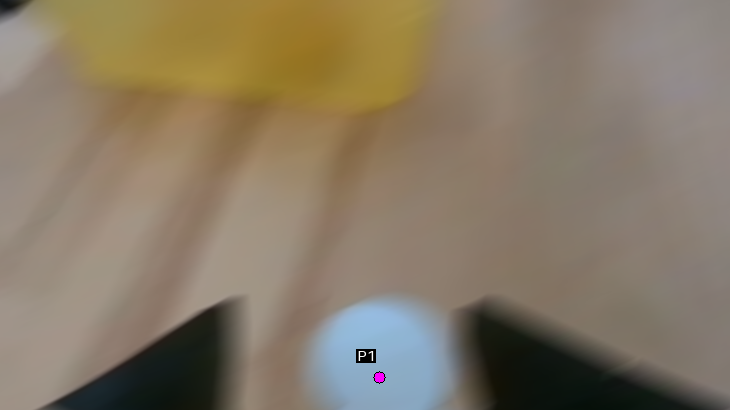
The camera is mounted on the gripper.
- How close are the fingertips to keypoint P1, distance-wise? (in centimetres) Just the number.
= 1.7
